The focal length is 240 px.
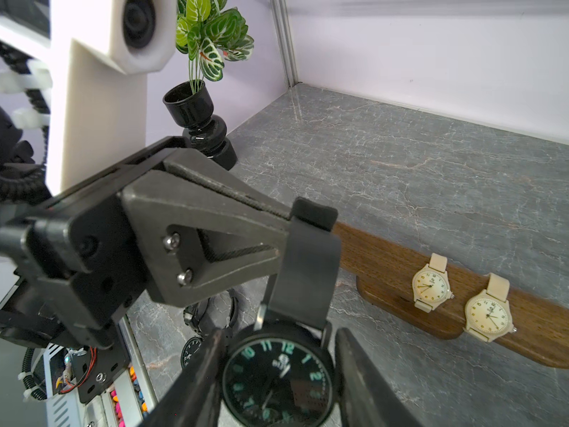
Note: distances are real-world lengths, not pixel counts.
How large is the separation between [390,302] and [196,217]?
11.37 inches

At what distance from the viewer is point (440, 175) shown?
0.435 m

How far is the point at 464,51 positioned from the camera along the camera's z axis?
0.455 metres

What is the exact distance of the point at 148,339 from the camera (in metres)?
0.368

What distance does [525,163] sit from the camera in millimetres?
411

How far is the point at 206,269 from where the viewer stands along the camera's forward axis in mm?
121

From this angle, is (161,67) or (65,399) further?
(65,399)

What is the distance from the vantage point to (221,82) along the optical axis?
0.650 m

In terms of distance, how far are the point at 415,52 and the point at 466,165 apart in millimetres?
260

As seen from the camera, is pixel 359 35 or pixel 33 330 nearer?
pixel 33 330

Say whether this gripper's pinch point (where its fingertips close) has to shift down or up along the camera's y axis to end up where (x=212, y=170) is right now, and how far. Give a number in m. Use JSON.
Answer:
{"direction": "up", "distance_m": 0.068}

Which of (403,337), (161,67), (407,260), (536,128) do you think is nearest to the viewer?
(161,67)

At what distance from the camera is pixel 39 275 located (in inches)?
3.21

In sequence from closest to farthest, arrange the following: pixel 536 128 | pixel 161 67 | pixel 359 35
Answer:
pixel 161 67
pixel 536 128
pixel 359 35

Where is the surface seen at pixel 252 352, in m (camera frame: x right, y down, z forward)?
(-0.011, 0.044, 0.082)

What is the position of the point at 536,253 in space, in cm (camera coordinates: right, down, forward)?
(33.1, 4.9, 32.5)

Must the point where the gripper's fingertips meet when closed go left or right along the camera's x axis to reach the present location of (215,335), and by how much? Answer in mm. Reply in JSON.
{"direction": "left", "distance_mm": 24}

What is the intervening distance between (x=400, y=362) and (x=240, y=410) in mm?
265

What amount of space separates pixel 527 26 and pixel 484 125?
0.152m

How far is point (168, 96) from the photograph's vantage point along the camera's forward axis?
0.477m

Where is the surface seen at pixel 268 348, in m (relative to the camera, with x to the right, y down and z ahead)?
(-0.006, 0.042, 0.082)

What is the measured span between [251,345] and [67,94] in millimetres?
98

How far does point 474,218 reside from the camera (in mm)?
373

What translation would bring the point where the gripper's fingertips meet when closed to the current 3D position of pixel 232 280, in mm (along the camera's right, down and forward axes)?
(-23, -18, 19)

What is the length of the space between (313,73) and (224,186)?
761mm

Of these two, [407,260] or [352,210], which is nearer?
[407,260]

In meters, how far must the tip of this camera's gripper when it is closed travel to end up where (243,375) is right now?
0.018
